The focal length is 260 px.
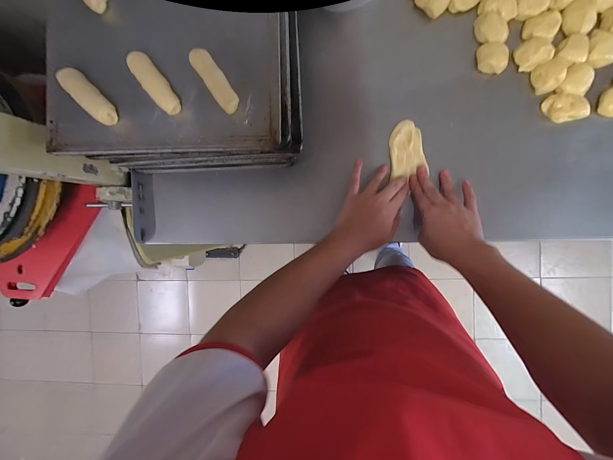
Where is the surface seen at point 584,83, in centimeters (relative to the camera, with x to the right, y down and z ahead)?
(46.6, -24.5, 43.3)

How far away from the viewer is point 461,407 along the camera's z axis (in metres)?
0.166

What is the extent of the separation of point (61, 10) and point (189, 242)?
416mm

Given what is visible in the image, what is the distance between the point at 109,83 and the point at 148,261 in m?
0.480

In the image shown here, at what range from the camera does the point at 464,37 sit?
1.544ft

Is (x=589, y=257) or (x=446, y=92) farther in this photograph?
(x=589, y=257)

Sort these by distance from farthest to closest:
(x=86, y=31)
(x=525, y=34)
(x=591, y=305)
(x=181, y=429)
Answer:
(x=591, y=305)
(x=525, y=34)
(x=86, y=31)
(x=181, y=429)

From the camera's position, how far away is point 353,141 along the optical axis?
51.2cm

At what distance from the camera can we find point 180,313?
1746mm

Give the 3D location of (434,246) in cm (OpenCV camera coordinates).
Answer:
(20.7, 2.6, 41.6)

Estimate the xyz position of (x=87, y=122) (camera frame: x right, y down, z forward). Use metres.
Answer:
(-0.301, -0.147, 0.357)

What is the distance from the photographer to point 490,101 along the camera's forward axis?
465 mm

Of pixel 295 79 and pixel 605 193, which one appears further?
pixel 605 193

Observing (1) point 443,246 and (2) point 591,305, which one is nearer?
(1) point 443,246

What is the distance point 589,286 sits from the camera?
1.228 metres

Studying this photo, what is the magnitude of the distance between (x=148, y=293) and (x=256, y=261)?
649 mm

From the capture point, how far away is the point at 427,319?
14.71 inches

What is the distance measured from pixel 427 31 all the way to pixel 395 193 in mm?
311

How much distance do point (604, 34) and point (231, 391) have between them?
744mm

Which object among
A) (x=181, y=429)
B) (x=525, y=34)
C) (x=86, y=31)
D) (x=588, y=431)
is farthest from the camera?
(x=525, y=34)

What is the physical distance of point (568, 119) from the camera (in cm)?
44.3

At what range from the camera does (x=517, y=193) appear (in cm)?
50.0

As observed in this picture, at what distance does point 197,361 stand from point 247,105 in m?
0.307
